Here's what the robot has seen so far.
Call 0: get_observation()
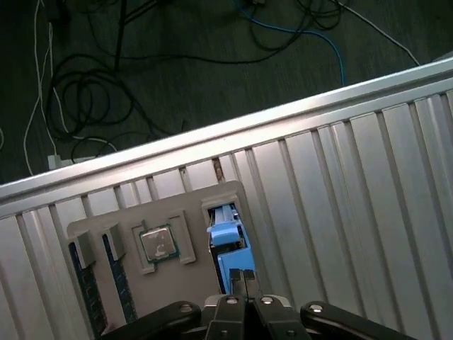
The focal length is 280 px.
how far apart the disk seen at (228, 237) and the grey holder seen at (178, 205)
Roughly 14.7 centimeters.
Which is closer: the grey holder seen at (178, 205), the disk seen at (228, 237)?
The disk is nearer the lens.
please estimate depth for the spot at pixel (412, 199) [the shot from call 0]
Around 33.0 centimeters.
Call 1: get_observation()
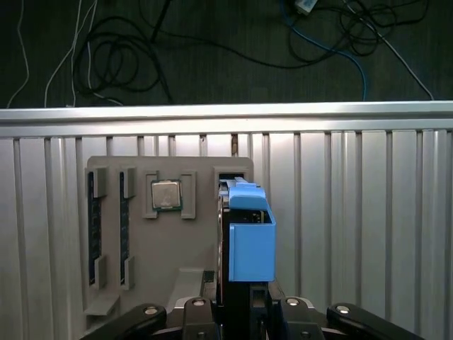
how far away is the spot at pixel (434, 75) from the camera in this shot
The camera is 118.4 centimeters from the spot at pixel (434, 75).
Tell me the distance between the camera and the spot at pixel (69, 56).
119.4 centimeters or so.
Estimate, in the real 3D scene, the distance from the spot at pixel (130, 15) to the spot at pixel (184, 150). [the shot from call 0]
It's about 100.8 centimeters.
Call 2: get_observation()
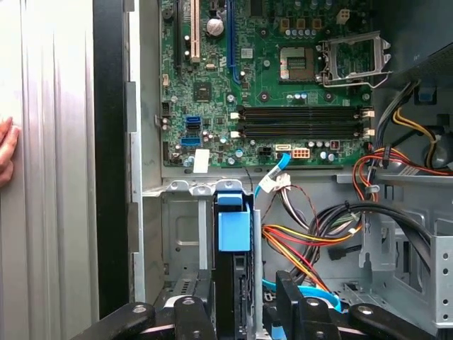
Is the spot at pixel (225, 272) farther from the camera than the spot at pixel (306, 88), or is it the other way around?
The spot at pixel (306, 88) is further.
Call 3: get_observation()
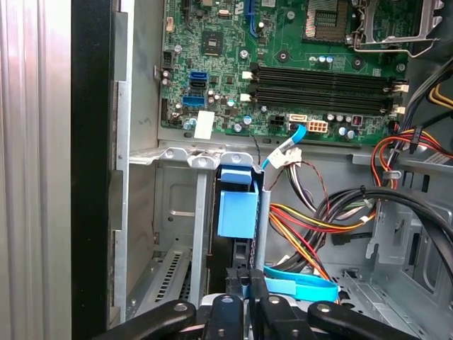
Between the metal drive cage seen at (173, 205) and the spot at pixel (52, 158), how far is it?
14.7 centimeters or so.
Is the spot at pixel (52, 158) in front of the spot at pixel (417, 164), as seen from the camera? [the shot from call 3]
Nope
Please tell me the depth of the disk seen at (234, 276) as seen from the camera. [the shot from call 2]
I'd estimate 19.2 centimeters.
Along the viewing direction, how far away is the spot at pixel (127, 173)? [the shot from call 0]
It's about 32.5 centimeters away.
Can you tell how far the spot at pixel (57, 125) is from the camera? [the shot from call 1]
That's 35.6 centimeters.
